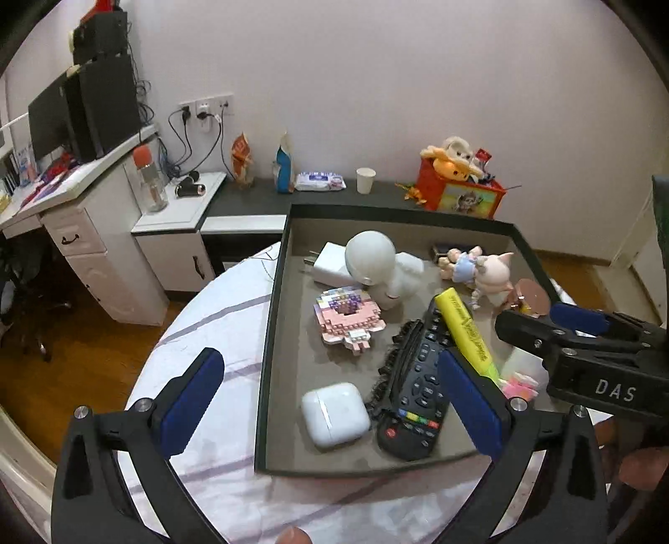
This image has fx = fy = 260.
Input: Is the surface at x=350, y=470 less than 0.35 meters away from where the picture was taken? Reply YES or NO.
Output: YES
Input: Can you estimate how far the surface at x=182, y=287 is from the surface at x=419, y=187? Answer in a sentence.
Output: The distance separating the surface at x=419, y=187 and the surface at x=182, y=287 is roughly 1.115 meters.
Input: Between the surface at x=419, y=187 and the surface at x=223, y=459, which is nearer the lens? Answer in a sentence.
Output: Between the surface at x=223, y=459 and the surface at x=419, y=187, the one closer to the camera is the surface at x=223, y=459.
Input: What is the Euclidean distance between the surface at x=223, y=459 and the surface at x=350, y=470? Answer in a sentence.
Output: A string stretched from the surface at x=223, y=459 to the surface at x=350, y=470 would measure 0.092 meters.
Input: Could you estimate how far the surface at x=309, y=73 is from the camera? Answer in a sentence.
Output: The surface at x=309, y=73 appears at a camera distance of 0.731 meters.
Input: Need depth of the surface at x=264, y=332 from the camera. Answer in a sentence.
Output: The range from the camera to the surface at x=264, y=332 is 0.218 meters.
Input: Along the viewing direction, how far away is the surface at x=455, y=211? Tell me briefly.
Output: The surface at x=455, y=211 sits 0.915 meters from the camera.
